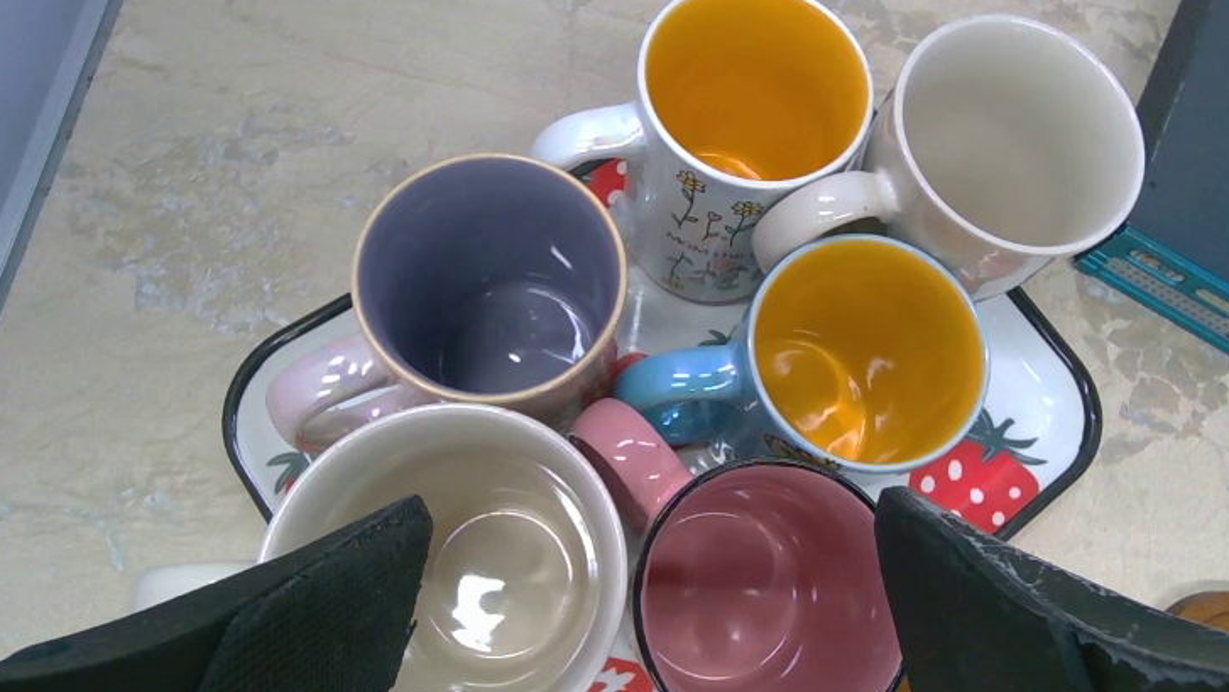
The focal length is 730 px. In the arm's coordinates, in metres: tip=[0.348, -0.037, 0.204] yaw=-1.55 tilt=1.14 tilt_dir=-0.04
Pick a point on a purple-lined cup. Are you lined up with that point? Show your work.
Purple-lined cup: pixel (487, 268)
Spot straight below the gripper: (635, 535)
Offset right in the picture ≈ -0.061 m
Offset up in the picture ≈ 0.116 m
Picture right, in the arm's axes = (cos(yaw), sin(yaw)) = (cos(-1.55), sin(-1.55)) = (0.021, -1.000)
Picture up, in the arm's axes = (-sin(yaw), cos(yaw)) = (1.000, 0.021)
Move = offset right · picture right + offset up · picture up = -0.061 · (0.021, -1.000) + 0.116 · (1.000, 0.021) = (0.115, 0.063) m
New position = tip + move = (0.348, -0.037) + (0.115, 0.063) = (0.463, 0.026) m
Distance to move = √(0.115² + 0.063²) = 0.131 m
Lined up (within 0.02 m)? 0.131 ≥ 0.02, so no
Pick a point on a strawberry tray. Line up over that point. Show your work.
Strawberry tray: pixel (999, 476)
Spot straight below the gripper: (635, 535)
Offset right in the picture ≈ 0.187 m
Offset up in the picture ≈ 0.043 m
Picture right, in the arm's axes = (cos(yaw), sin(yaw)) = (cos(-1.55), sin(-1.55)) = (0.021, -1.000)
Picture up, in the arm's axes = (-sin(yaw), cos(yaw)) = (1.000, 0.021)
Move = offset right · picture right + offset up · picture up = 0.187 · (0.021, -1.000) + 0.043 · (1.000, 0.021) = (0.047, -0.186) m
New position = tip + move = (0.348, -0.037) + (0.047, -0.186) = (0.395, -0.223) m
Distance to move = √(0.047² + (-0.186)²) = 0.192 m
Lined up before moving (within 0.02 m)? 0.192 ≥ 0.02, so no
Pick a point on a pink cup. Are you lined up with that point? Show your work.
Pink cup: pixel (761, 603)
Spot straight below the gripper: (635, 535)
Offset right in the picture ≈ 0.061 m
Offset up in the picture ≈ -0.017 m
Picture right, in the arm's axes = (cos(yaw), sin(yaw)) = (cos(-1.55), sin(-1.55)) = (0.021, -1.000)
Picture up, in the arm's axes = (-sin(yaw), cos(yaw)) = (1.000, 0.021)
Move = offset right · picture right + offset up · picture up = 0.061 · (0.021, -1.000) + (-0.017) · (1.000, 0.021) = (-0.016, -0.061) m
New position = tip + move = (0.348, -0.037) + (-0.016, -0.061) = (0.332, -0.098) m
Distance to move = √((-0.016)² + (-0.061)²) = 0.063 m
Lined up (within 0.02 m)? 0.063 ≥ 0.02, so no
